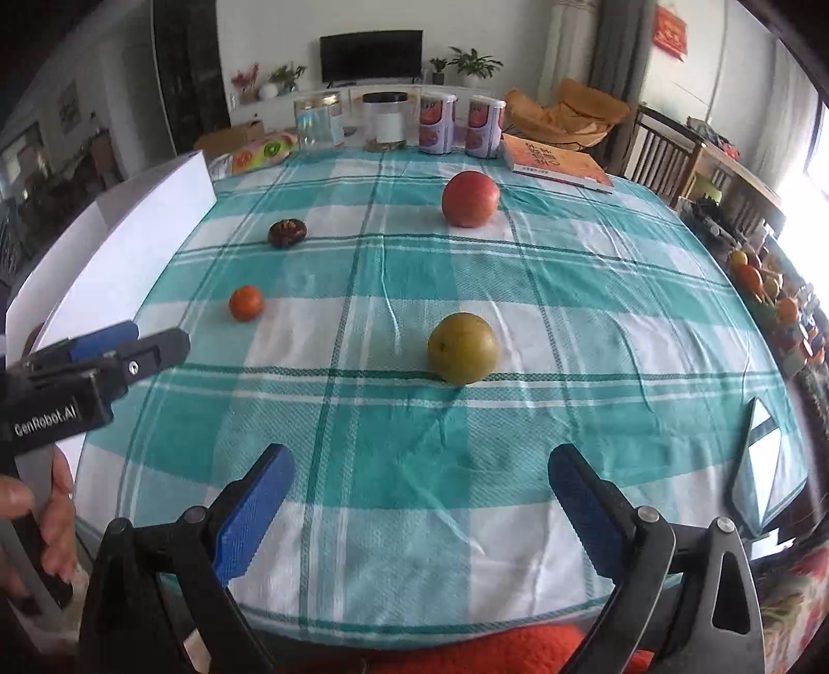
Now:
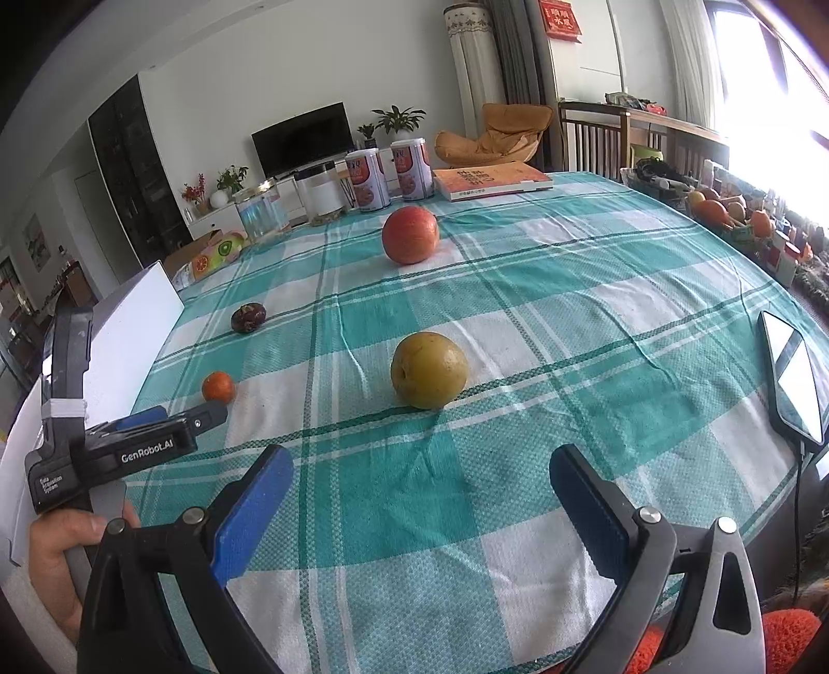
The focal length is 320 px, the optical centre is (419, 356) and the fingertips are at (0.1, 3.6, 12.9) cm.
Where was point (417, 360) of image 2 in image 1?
[462, 342]
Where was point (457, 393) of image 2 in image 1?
[483, 377]
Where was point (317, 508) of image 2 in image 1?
[332, 450]
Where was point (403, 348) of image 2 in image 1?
[450, 325]
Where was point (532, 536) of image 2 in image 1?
[511, 520]
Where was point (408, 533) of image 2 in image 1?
[411, 491]
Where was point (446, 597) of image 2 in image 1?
[430, 554]
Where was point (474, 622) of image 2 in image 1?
[447, 580]
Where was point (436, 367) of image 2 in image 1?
[475, 353]
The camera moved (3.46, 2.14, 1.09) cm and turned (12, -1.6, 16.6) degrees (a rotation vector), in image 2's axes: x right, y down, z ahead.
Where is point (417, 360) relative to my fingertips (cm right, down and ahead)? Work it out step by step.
Same point in image 1: (462, 342)
Lens distortion: small
With the camera's turn undone = (462, 342) rotated by (-12, 1.6, -16.6) degrees = (475, 395)
Parallax in x = 475 − 417 = 58 px
Pixels from centre = 475 − 419 = 56 px
Depth = (focal length × move right − pixels from centre × move ahead) / parallax = (320 × 3.46 − 56 × 1.09) / 58 = (1107.2 − 61.04) / 58 = 1046.16 / 58 = 18.0 cm
Right of the camera = (x − centre x) × depth / focal length = (417 − 419) × 18.0 / 320 = -0.1 cm
Down from the camera = (y − centre y) × depth / focal length = (360 − 356) × 18.0 / 320 = 0.2 cm
From the fingertips = (right, down, depth) − fingertips = (-0.1, 0.2, 18.0) − (0.1, 3.6, 12.9) = (-0.2, -3.4, 5.1) cm
Between the fingers? no
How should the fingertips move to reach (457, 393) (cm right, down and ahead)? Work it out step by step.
Same point in image 1: (483, 377)
Lens distortion: small
With the camera's turn undone = (483, 377) rotated by (-12, 1.6, -16.6) degrees = (508, 424)
Parallax in x = 508 − 457 = 51 px
Pixels from centre = 508 − 419 = 89 px
Depth = (focal length × move right − pixels from centre × move ahead) / parallax = (320 × 3.46 − 89 × 1.09) / 51 = (1107.2 − 97.01) / 51 = 1010.19 / 51 = 19.8 cm
Right of the camera = (x − centre x) × depth / focal length = (457 − 419) × 19.8 / 320 = 2.4 cm
Down from the camera = (y − centre y) × depth / focal length = (393 − 356) × 19.8 / 320 = 2.3 cm
From the fingertips = (right, down, depth) − fingertips = (2.4, 2.3, 19.8) − (0.1, 3.6, 12.9) = (2.3, -1.3, 6.9) cm
Between the fingers? no
